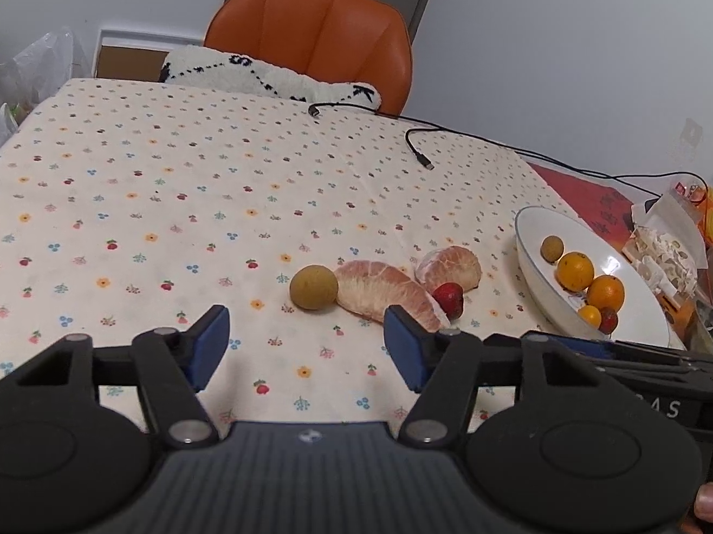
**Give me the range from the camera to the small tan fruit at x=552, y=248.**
Depth: 35.4 centimetres.

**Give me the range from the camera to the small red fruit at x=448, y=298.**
Depth: 25.2 centimetres.

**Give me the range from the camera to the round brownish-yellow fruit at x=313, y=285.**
Depth: 22.8 centimetres.

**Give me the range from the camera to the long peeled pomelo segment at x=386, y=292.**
Depth: 24.5 centimetres.

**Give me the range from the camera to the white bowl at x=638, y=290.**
Depth: 32.8 centimetres.

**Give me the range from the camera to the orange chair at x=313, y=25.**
Depth: 89.0 centimetres.

